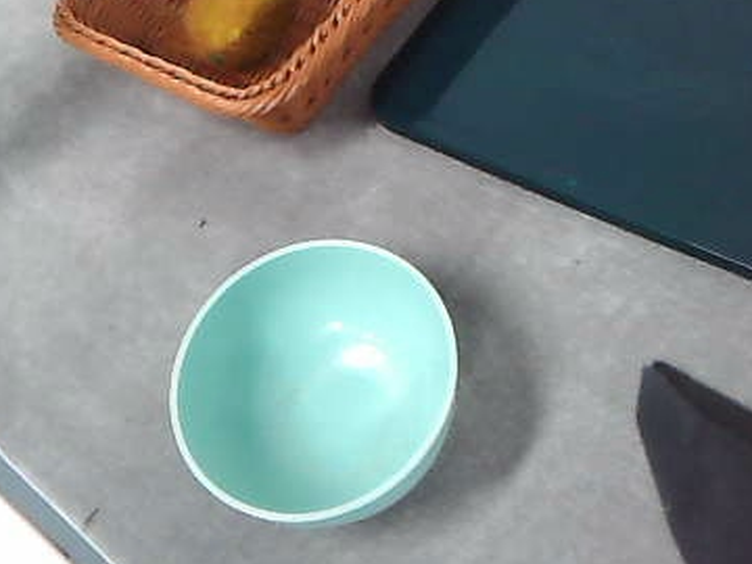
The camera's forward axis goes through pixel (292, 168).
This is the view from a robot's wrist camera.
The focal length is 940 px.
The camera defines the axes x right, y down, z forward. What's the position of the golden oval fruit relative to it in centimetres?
(-3.1, -9.0, 52.4)

